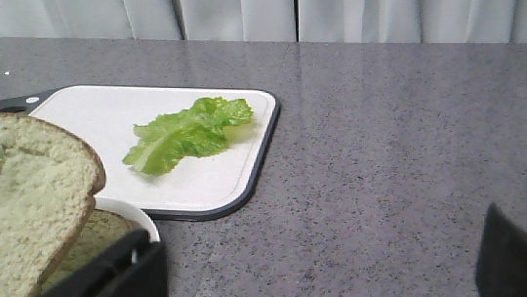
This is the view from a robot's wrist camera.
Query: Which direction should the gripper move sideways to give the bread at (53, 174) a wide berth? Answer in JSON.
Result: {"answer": "right"}
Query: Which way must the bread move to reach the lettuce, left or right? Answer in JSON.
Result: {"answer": "right"}
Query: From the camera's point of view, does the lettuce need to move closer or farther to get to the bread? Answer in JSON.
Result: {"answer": "closer"}
